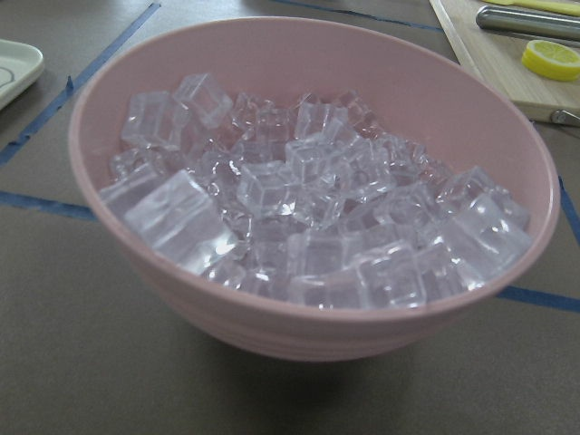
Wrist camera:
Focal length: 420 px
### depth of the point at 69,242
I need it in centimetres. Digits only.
23.9

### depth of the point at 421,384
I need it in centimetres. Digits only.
20.4

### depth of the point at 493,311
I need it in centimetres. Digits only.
23.9

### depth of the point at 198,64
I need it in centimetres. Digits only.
23.8

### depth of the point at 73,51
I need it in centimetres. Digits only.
38.8

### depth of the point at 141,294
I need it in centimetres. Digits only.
22.1

